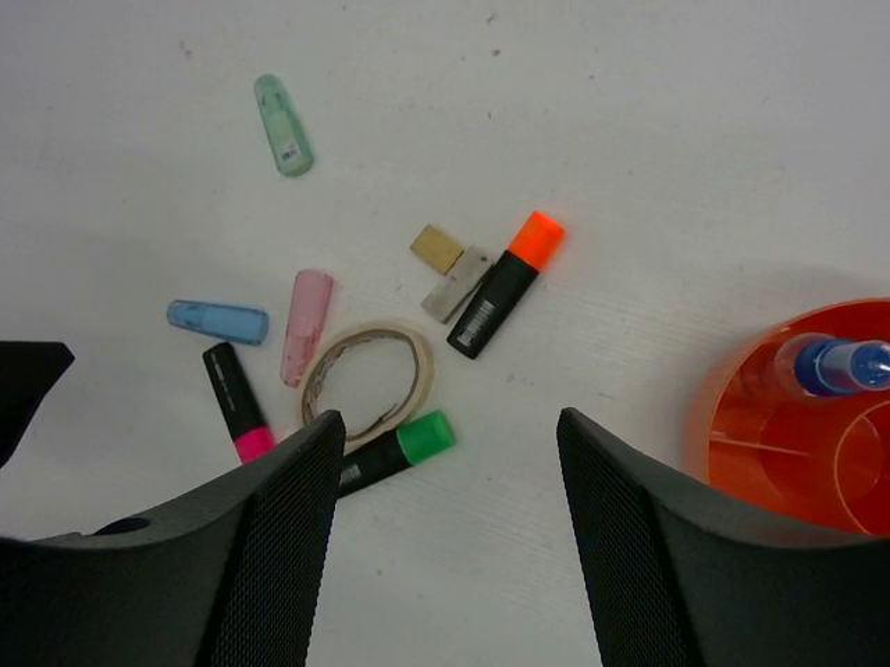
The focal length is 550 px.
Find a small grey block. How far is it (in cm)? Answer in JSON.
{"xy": [465, 277], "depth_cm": 36.7}
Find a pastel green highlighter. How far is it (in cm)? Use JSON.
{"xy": [292, 152], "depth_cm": 40.6}
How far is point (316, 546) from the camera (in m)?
0.117
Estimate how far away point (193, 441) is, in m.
0.417
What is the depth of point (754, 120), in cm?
34.5
